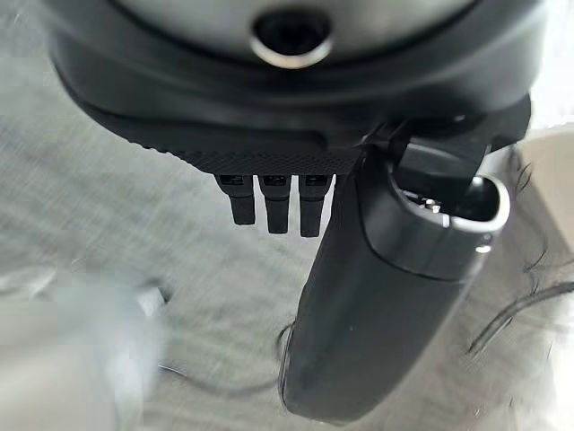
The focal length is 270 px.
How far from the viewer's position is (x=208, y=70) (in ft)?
0.149

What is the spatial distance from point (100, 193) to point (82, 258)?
0.121 metres

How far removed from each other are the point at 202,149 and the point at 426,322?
67 mm

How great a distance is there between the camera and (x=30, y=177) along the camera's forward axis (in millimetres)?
446

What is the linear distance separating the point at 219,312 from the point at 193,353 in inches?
3.89

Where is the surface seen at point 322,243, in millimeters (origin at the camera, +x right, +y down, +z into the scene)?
(6, 5, 75)

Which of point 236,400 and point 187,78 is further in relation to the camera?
point 236,400

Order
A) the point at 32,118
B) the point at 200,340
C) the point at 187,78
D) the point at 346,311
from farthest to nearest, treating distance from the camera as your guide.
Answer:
1. the point at 200,340
2. the point at 32,118
3. the point at 346,311
4. the point at 187,78

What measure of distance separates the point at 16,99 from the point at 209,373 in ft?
2.045

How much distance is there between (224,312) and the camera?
0.613 m

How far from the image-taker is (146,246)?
53.4cm

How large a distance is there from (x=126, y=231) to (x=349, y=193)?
0.567 meters

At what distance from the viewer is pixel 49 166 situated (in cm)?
45.6

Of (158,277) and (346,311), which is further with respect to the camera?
(158,277)

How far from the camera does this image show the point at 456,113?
51 millimetres

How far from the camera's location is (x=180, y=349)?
57.8 cm

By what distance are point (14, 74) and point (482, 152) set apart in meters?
0.660

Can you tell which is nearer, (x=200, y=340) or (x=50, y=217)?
(x=50, y=217)

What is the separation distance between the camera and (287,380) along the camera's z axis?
3.80 inches

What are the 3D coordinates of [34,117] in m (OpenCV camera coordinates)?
(-0.439, -0.179, 0.440)

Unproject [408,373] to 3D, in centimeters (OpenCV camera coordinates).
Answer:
(3.0, 4.2, 7.6)

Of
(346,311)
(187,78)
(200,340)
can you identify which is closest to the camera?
(187,78)

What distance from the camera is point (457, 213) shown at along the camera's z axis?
61 millimetres
